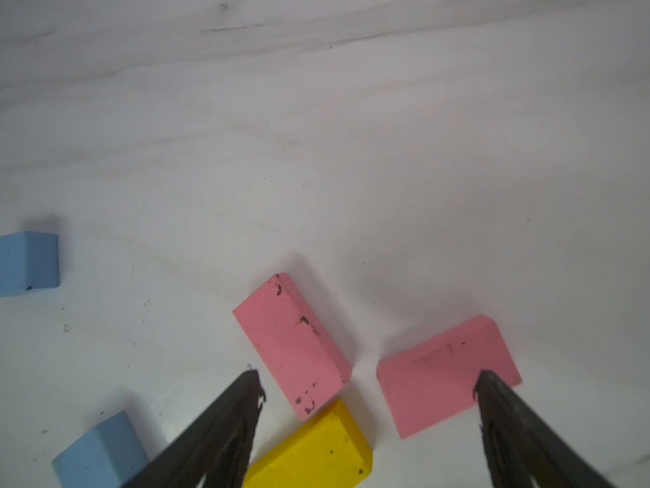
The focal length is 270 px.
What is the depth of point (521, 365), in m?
0.14
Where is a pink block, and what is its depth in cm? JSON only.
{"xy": [310, 370], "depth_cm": 13.2}
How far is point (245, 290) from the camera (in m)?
0.15
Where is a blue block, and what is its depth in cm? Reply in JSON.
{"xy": [105, 458], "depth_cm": 13.3}
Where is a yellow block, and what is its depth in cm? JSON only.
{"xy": [324, 456], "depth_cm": 12.6}
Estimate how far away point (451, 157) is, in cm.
15.3
